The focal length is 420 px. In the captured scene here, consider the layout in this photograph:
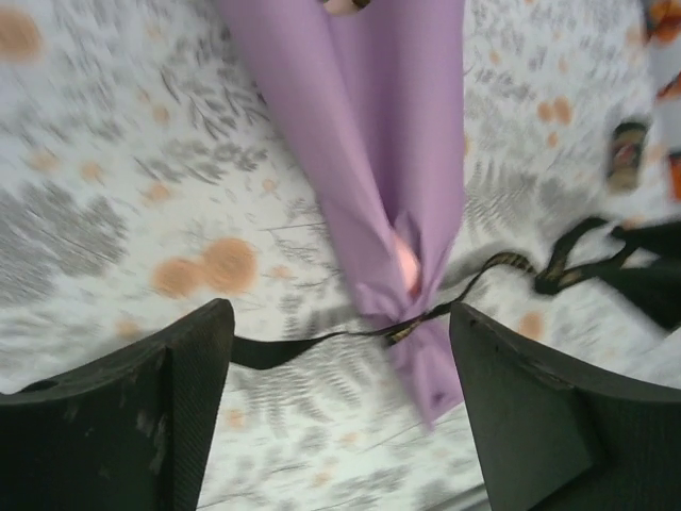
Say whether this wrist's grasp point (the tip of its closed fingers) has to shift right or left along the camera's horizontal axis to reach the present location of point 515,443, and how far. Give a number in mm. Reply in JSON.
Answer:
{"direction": "right", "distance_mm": 38}

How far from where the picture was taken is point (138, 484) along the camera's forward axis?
0.270ft

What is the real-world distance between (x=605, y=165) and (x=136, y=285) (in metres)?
0.64

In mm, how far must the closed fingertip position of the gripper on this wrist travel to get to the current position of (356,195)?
179

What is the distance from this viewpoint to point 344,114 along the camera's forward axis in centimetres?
30.2

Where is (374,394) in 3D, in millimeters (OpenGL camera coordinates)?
(35, -129, -389)

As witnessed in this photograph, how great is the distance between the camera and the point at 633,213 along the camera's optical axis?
0.63 meters

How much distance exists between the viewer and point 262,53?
0.30 meters

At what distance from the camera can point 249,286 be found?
1.133ft

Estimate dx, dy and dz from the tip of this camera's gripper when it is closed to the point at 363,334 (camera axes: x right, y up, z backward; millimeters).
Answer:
(24, -54, -240)

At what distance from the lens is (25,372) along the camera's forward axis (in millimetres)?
271

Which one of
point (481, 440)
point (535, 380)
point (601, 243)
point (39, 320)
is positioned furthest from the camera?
point (601, 243)

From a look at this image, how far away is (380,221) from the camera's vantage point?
0.32 meters

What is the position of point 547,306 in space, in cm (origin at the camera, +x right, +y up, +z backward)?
(26.1, -6.2, -51.3)

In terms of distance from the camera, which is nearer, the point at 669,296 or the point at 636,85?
the point at 669,296

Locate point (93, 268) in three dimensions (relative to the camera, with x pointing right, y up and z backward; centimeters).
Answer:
(-17.3, -0.9, -29.5)

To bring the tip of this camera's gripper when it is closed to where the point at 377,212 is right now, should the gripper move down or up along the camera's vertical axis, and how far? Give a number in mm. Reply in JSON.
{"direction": "up", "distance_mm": 52}

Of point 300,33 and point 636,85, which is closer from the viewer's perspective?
point 300,33

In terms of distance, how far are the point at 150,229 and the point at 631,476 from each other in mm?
319

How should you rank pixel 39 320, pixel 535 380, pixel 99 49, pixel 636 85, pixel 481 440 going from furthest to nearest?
pixel 636 85 > pixel 99 49 > pixel 39 320 > pixel 481 440 > pixel 535 380

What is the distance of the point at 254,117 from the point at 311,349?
208 mm

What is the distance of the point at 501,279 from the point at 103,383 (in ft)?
1.54

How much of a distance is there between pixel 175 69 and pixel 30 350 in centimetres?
23.4

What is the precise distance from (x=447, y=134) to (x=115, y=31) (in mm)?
275

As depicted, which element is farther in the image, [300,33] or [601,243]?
[601,243]

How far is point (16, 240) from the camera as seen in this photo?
0.28m

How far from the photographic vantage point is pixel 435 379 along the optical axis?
1.201 ft
